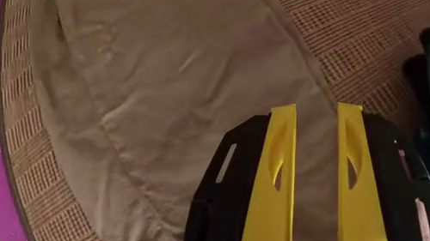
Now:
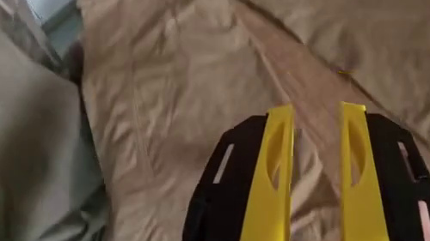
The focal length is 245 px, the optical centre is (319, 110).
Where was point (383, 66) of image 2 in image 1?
[199, 135]
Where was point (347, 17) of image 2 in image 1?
[179, 44]
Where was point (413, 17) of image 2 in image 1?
[285, 49]
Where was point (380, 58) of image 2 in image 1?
[198, 121]
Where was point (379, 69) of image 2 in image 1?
[191, 139]
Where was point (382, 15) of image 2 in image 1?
[234, 42]
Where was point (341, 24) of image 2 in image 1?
[165, 57]
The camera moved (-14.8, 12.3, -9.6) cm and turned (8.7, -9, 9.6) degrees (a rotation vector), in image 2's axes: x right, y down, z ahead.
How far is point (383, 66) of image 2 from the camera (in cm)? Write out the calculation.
In image 1: (199, 135)
Lens distortion: too large to triangulate
Depth: about 30.3 cm
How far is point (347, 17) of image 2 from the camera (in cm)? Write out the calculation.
In image 1: (179, 44)
Lens distortion: too large to triangulate
Depth: about 33.4 cm
